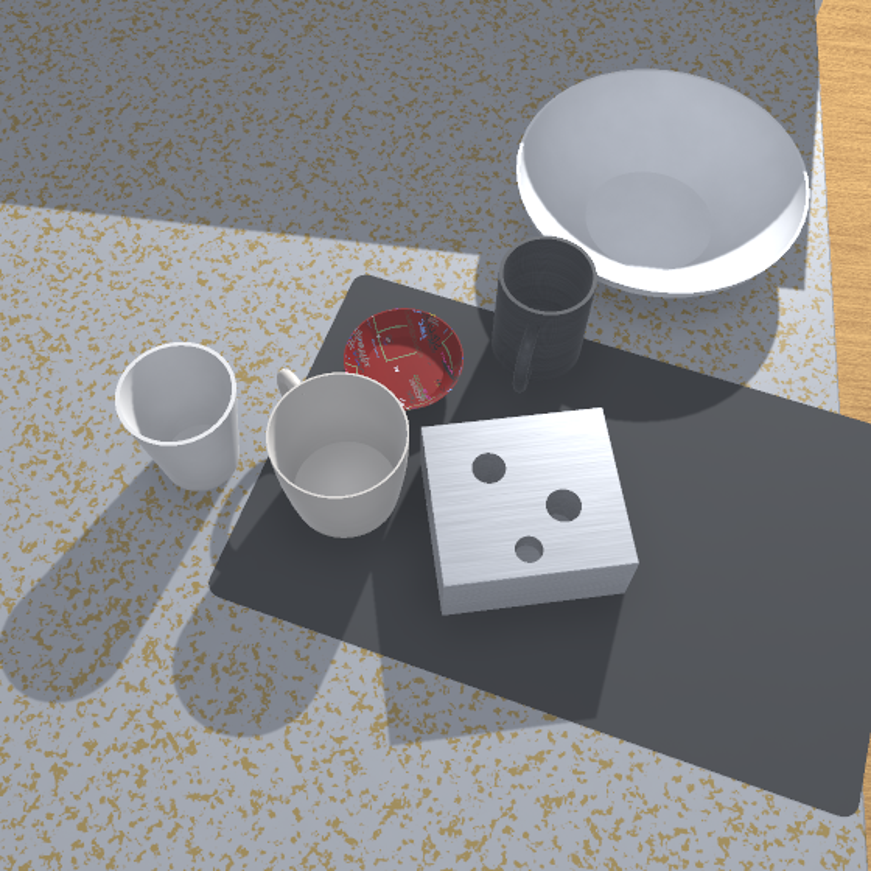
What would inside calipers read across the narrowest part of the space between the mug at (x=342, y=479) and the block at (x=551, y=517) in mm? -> approx. 11 millimetres
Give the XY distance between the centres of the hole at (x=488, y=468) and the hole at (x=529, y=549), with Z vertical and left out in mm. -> approx. 67 millimetres
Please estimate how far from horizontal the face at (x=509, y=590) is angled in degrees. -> approx. 90 deg
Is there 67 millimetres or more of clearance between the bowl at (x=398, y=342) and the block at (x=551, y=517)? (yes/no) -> no
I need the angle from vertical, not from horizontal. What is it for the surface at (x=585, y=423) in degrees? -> approx. 90 deg
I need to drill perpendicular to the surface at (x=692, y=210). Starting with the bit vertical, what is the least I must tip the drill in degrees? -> approx. 0 deg
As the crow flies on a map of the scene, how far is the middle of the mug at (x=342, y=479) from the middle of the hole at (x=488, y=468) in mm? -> approx. 107 millimetres
